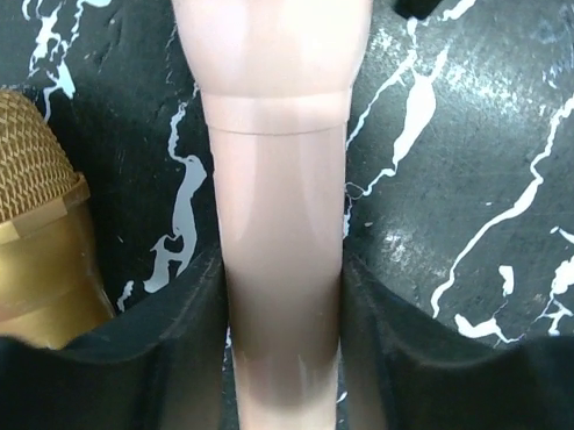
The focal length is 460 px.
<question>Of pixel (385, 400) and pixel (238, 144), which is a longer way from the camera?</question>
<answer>pixel (238, 144)</answer>
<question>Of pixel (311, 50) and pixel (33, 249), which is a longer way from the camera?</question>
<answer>pixel (33, 249)</answer>
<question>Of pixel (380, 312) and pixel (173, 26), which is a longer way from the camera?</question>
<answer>pixel (173, 26)</answer>
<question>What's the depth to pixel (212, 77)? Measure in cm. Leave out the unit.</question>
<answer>9.5</answer>
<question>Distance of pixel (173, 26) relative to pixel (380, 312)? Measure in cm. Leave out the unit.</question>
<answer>9.8</answer>
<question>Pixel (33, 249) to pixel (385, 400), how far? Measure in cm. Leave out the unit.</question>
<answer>9.3</answer>
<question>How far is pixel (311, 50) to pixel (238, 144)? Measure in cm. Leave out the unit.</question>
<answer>2.6</answer>
